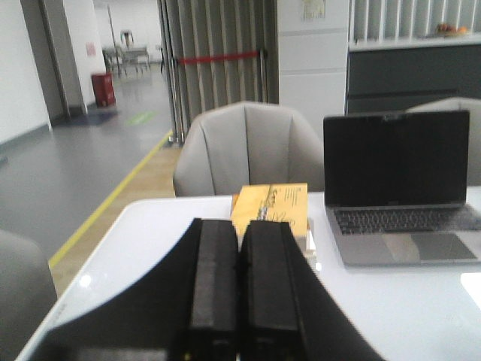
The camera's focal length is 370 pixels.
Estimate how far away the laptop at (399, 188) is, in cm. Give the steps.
True span ≈ 30.1 cm
Edge pixels: (325, 191), (466, 186)
Span in the image = √((466 - 325)² + (191 - 186)²) = 141 px
Distance = focal length × true span / span in the image = 370 × 30.1 / 141 = 79.0 cm
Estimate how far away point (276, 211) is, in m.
0.706
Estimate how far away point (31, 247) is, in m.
0.764
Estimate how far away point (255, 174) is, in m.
1.215
